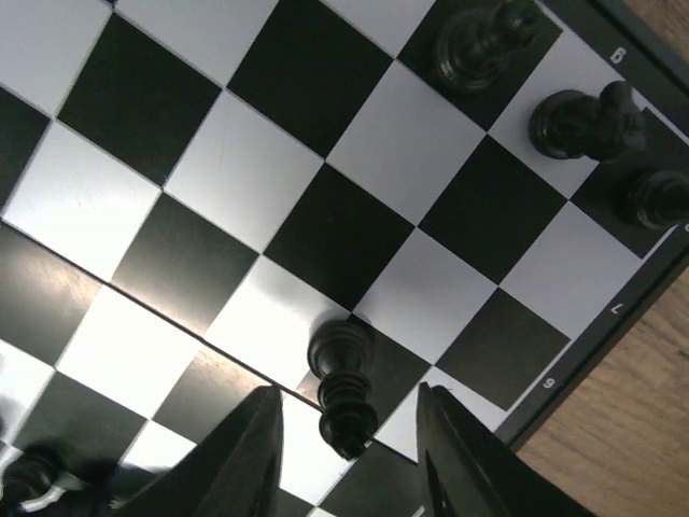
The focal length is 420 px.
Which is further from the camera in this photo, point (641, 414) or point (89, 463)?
point (641, 414)

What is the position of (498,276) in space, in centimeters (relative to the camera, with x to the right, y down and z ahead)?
(4.6, 0.5, 12.5)

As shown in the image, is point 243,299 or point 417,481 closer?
point 243,299

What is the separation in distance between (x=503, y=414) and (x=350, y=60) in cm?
11.8

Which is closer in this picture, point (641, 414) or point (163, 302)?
point (163, 302)

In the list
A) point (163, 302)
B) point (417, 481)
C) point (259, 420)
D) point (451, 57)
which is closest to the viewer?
point (259, 420)

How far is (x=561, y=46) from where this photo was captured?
109 millimetres

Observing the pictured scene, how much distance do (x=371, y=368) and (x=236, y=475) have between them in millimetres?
71

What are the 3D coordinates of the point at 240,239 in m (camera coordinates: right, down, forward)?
(-0.028, -0.005, 0.118)

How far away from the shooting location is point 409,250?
121 millimetres

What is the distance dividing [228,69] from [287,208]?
38mm

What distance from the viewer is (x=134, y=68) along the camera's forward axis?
0.345ft

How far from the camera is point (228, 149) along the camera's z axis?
0.365ft

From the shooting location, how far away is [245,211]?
0.379ft

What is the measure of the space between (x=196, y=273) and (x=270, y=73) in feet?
0.189

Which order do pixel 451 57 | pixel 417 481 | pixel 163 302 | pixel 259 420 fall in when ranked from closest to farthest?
pixel 259 420 → pixel 451 57 → pixel 163 302 → pixel 417 481

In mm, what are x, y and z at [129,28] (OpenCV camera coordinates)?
(-53, -57, 103)

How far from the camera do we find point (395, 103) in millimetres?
111

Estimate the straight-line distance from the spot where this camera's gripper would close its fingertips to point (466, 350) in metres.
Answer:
0.051

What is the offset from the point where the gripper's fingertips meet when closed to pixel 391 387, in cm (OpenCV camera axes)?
(1.4, 0.6, 3.7)

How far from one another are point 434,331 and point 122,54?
0.372ft

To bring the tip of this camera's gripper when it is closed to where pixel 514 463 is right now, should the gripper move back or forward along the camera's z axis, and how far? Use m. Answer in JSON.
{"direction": "back", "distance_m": 0.036}

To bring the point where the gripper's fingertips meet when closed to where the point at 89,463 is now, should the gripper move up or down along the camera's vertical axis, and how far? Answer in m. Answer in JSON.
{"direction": "down", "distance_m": 0.031}

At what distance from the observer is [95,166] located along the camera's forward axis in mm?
111

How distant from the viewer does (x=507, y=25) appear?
0.255 feet

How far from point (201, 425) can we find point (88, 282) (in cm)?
5.5

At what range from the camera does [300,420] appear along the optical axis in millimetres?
133
